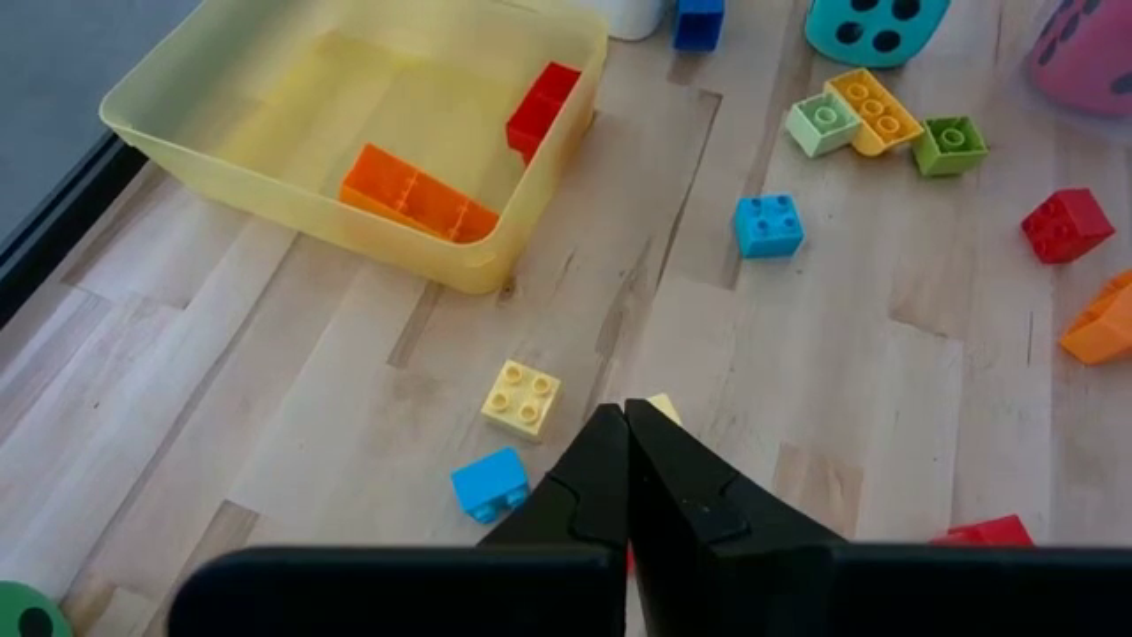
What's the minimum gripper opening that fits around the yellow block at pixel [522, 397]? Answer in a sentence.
In reality, the yellow block at pixel [522, 397] is 3 centimetres wide.
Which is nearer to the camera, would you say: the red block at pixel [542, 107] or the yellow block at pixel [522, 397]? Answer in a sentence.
Weighing the red block at pixel [542, 107] against the yellow block at pixel [522, 397] for camera distance, the nearer is the yellow block.
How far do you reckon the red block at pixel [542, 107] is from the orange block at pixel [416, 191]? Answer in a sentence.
In the real scene, the red block at pixel [542, 107] and the orange block at pixel [416, 191] are separated by 10 centimetres, point to point.
